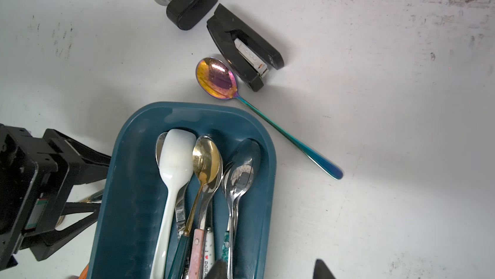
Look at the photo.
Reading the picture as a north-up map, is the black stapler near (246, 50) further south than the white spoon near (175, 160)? no
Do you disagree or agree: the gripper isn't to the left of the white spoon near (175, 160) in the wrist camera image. agree
